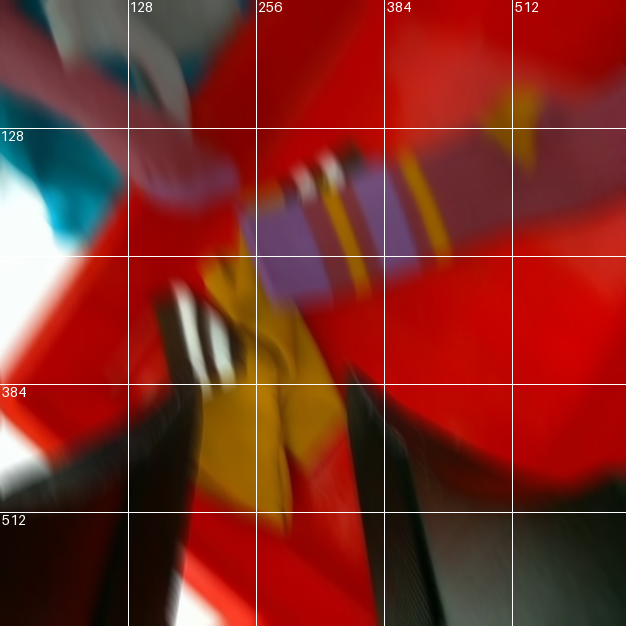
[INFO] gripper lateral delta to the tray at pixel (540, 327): right: 15 centimeters
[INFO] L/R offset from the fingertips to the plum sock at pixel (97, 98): left: 8 centimeters
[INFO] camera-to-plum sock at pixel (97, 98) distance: 23 centimeters
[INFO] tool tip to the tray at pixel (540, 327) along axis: 10 centimeters
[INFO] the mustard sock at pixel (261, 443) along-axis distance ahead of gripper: 5 centimeters
